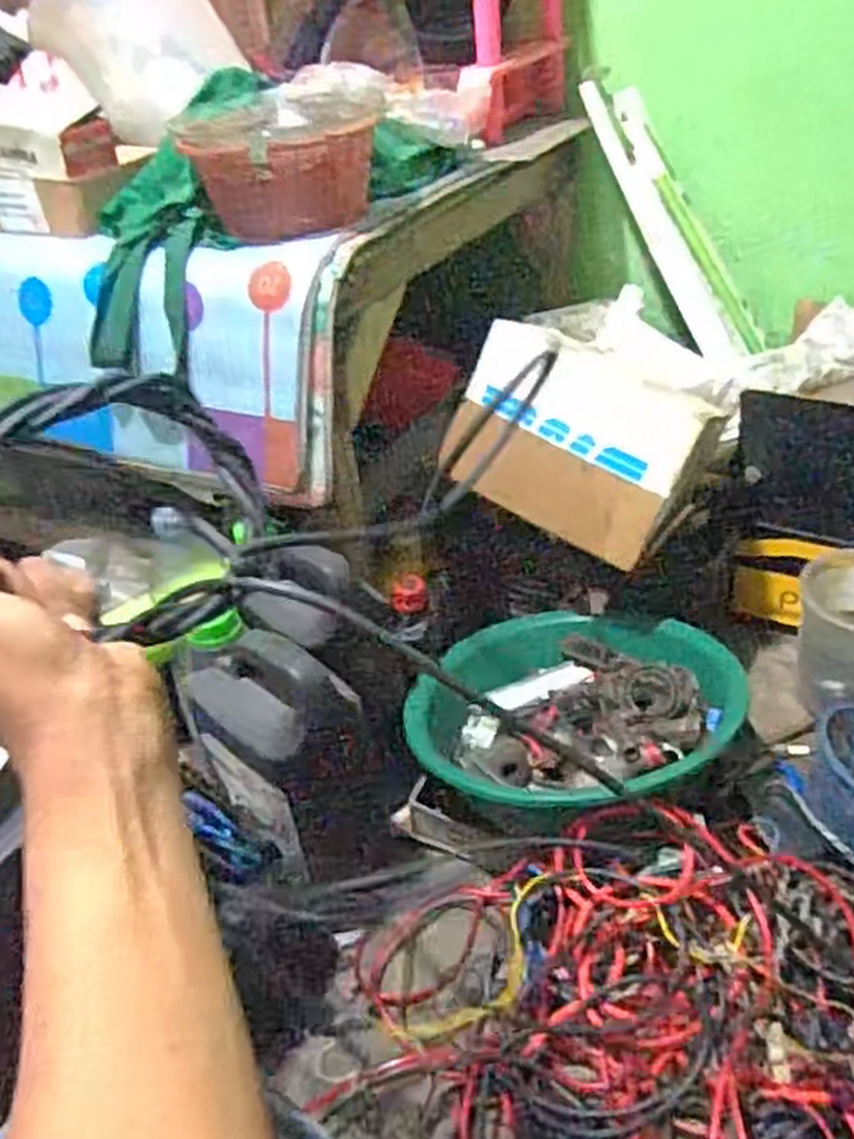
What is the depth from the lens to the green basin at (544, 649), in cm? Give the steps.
Edge pixels: (403, 710), (749, 710)
True span parallel to the image plane ≈ 38.7 cm
Apparent span = 749 - 403 = 346 px
Focal length ≈ 930 px
Depth = focal length × true span / apparent span = 930 × 38.7 / 346 = 104.0 cm
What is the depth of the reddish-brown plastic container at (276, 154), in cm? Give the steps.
Edge pixels: (171, 134), (374, 134)
True span parallel to the image plane ≈ 20.7 cm
Apparent span = 374 - 171 = 203 px
Depth = focal length × true span / apparent span = 930 × 20.7 / 203 = 94.8 cm
